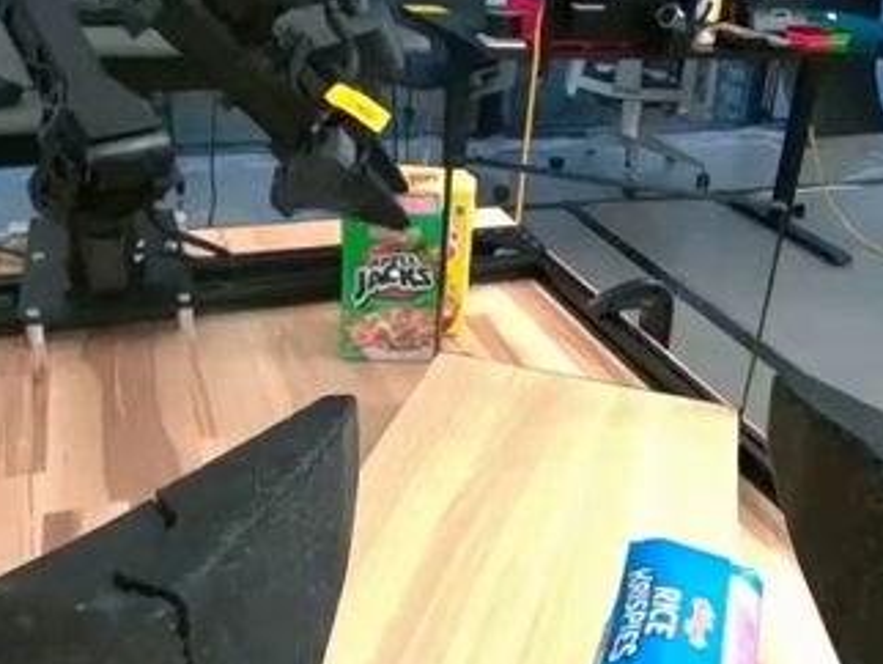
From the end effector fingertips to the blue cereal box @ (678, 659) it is 12.5 cm.
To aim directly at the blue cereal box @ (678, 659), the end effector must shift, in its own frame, down.
